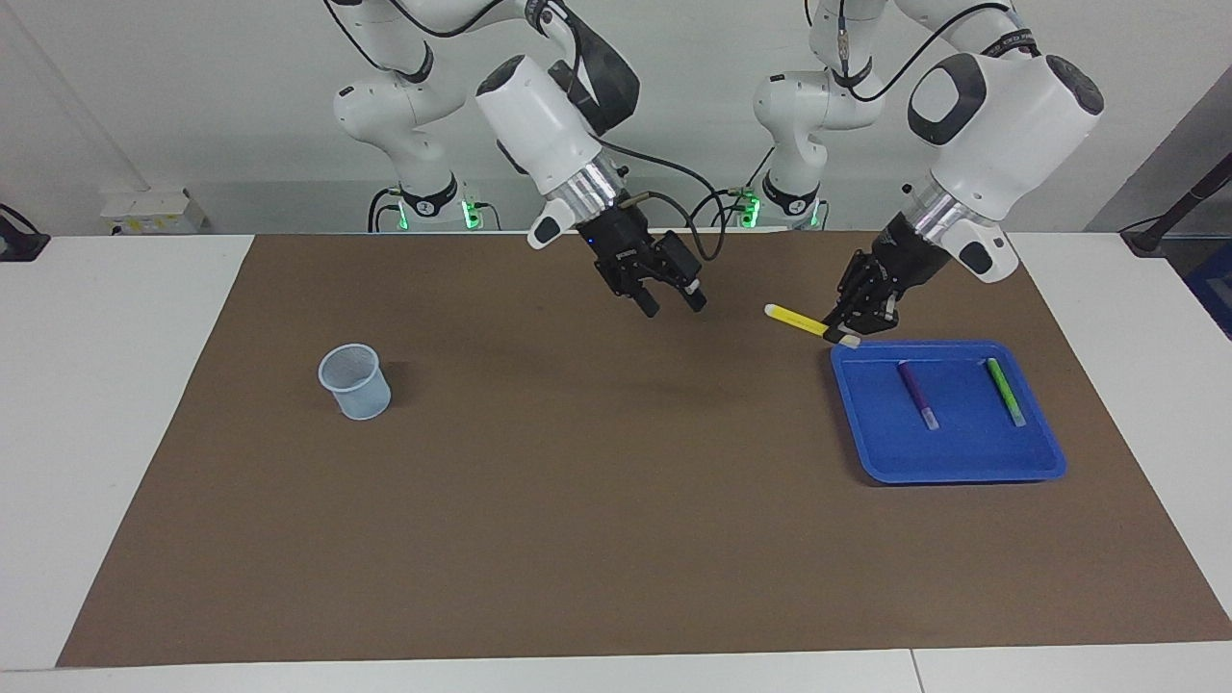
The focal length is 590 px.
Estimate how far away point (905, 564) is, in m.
0.853
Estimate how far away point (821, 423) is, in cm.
99.0
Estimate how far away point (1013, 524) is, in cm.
89.5
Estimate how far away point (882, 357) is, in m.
1.056
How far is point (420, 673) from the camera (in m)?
0.765
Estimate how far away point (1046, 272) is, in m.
1.207
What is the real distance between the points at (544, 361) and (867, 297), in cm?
56.2
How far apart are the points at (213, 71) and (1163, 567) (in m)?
2.258
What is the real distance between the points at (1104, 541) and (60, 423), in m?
1.650
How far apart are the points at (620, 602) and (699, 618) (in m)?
0.110
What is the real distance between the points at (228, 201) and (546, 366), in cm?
150.9
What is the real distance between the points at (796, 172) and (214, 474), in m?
1.202
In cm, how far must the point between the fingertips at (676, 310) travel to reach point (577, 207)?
19.0
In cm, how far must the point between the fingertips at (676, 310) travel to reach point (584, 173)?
21.4
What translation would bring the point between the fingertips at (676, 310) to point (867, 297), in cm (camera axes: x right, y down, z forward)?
21.6, -1.0, -6.8
